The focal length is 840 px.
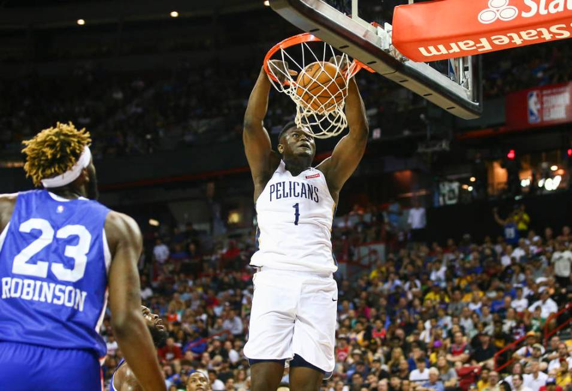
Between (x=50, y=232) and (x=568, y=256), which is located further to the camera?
(x=568, y=256)

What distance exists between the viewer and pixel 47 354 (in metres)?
3.30

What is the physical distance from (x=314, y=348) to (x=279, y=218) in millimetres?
919

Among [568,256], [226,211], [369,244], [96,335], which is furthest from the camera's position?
[226,211]

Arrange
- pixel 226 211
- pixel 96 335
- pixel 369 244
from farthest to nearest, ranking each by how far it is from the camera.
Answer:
pixel 226 211 → pixel 369 244 → pixel 96 335

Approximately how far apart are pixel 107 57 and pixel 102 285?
2817 cm

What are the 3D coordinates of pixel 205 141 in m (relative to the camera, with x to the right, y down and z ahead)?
(-2.48, -1.68, 25.80)

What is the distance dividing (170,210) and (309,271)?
77.9 feet

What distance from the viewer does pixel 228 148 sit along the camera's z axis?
82.7 ft

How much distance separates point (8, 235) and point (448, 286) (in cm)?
1397

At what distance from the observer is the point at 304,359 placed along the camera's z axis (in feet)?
17.6

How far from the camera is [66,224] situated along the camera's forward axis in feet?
11.4

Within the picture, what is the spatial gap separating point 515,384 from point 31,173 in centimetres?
896

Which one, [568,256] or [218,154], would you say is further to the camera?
[218,154]

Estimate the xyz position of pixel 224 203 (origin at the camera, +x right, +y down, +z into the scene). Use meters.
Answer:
(-2.02, 0.28, 27.39)

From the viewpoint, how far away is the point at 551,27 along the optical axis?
6.03 meters

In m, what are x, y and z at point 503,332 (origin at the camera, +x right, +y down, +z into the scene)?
(3.58, 2.25, 13.75)

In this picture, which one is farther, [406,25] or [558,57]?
[558,57]

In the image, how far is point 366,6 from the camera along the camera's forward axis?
239 inches

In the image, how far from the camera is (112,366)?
1633 centimetres

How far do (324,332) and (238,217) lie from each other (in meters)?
21.4

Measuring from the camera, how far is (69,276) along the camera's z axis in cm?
341

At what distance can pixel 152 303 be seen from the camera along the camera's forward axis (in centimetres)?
2058
